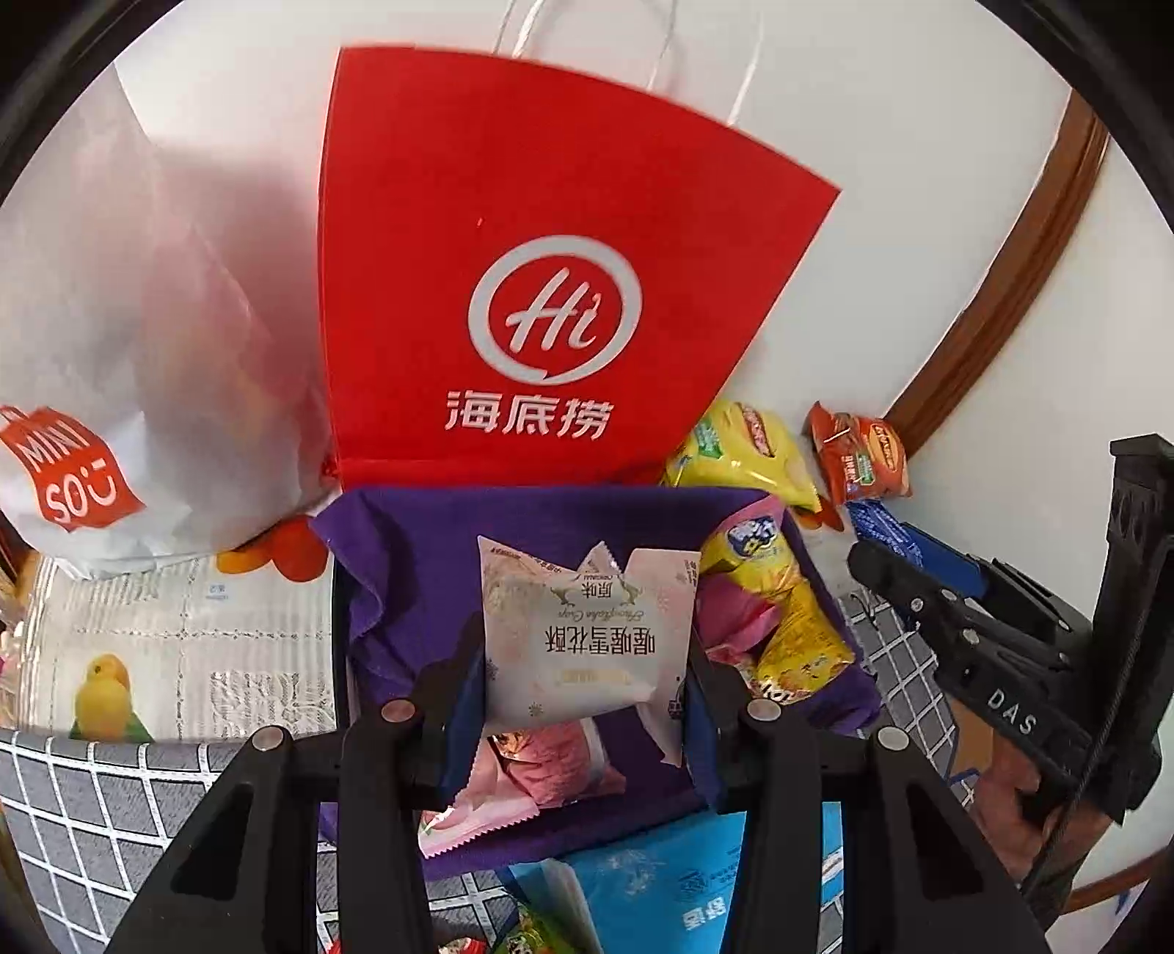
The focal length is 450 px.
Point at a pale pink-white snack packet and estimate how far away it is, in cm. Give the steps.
Position in the image: (588, 639)
Edges: (484, 637), (690, 633)
Apparent size = sqrt((690 - 484)^2 + (637 - 633)^2) = 206 px
Real size: about 4.7 cm
Depth = focal length * real size / apparent size = 450 * 4.7 / 206 = 10.3 cm
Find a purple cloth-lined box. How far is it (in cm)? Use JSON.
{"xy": [412, 558], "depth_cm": 26.3}
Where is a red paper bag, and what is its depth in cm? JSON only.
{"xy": [529, 265], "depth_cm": 17.7}
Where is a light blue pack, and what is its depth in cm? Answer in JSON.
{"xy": [661, 889], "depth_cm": 13.7}
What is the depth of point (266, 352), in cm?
19.9
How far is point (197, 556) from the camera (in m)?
0.210
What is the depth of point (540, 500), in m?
0.291
